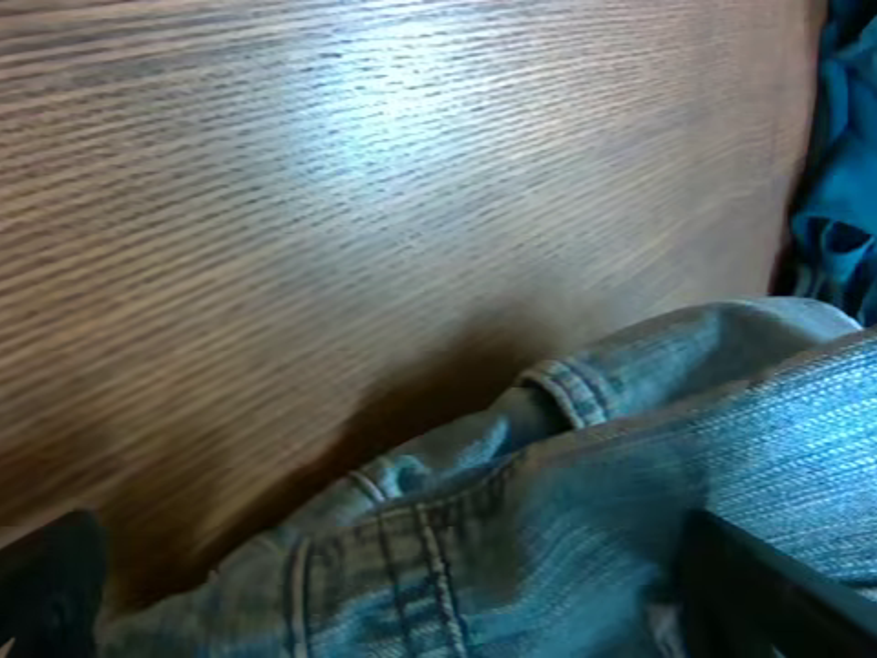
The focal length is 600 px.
L/R offset from the gripper to the denim at pixel [766, 413]: Right by 0.060 m
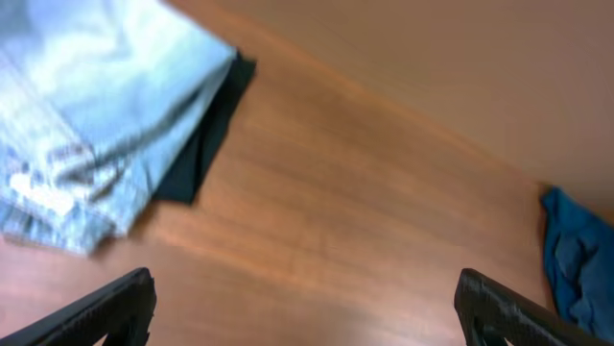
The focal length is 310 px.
L/R offset from the gripper to the black garment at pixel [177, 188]: Left by 0.150 m
